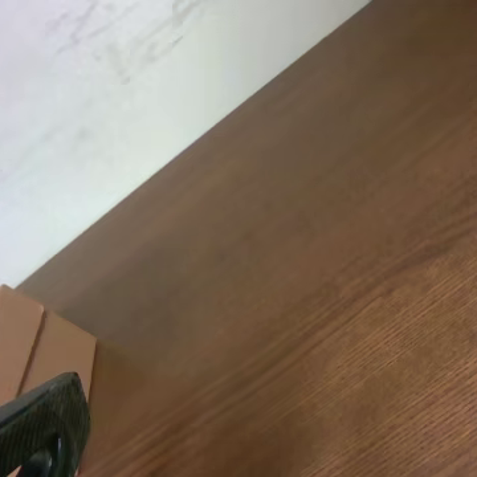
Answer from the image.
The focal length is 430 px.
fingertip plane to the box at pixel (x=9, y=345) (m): 0.19
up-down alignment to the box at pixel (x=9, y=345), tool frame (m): 0.14 down
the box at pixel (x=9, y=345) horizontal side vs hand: left
